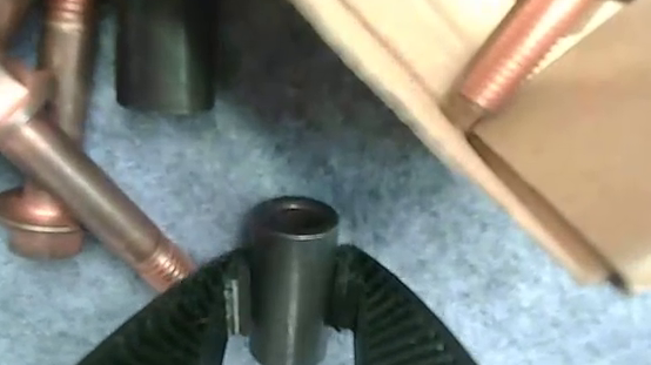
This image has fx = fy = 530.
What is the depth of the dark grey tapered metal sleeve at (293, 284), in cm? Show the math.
Physical span ≈ 1.6 cm
Edges: (252, 282), (331, 286)
Apparent span = √((331 - 252)² + (286 - 282)²) = 79 px
Distance from the camera = focal length · physical span / apparent span = 530 · 1.6 / 79 = 10.7 cm
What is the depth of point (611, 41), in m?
0.092
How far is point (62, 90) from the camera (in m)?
0.097
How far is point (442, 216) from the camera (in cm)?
11.6
